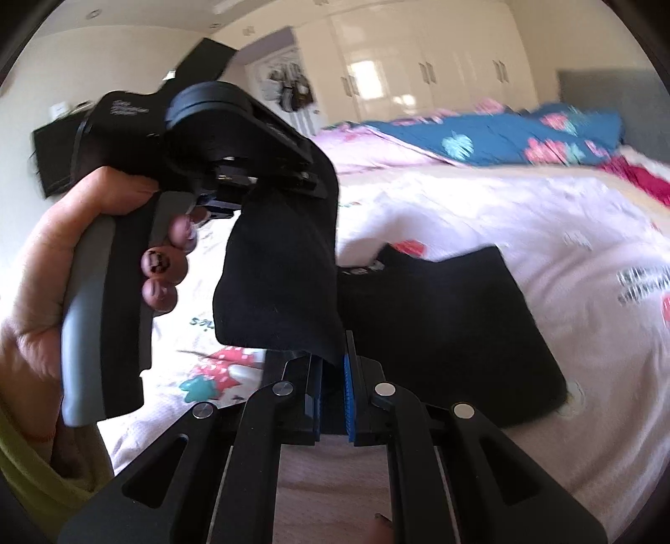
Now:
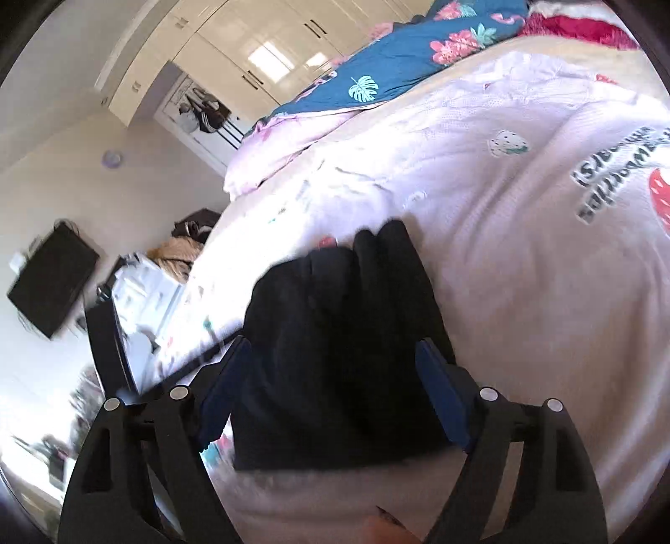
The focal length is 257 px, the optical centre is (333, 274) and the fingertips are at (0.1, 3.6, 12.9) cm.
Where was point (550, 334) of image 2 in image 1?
[597, 357]
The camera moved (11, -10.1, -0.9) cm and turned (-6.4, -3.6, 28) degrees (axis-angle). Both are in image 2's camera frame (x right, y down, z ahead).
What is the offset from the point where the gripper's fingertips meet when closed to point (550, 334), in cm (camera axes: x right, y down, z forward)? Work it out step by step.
Same point in image 1: (597, 357)
Lens distortion: too large to triangulate
Depth ≈ 12.0 cm
Right of the camera ≈ 14.2 cm
Down from the camera ≈ 3.9 cm
From the fingertips = (right, down, depth) - fingertips = (14.2, 3.9, 12.0) - (0.1, 3.6, 12.9) = (14.1, 0.3, -0.9) cm
Between the fingers? no
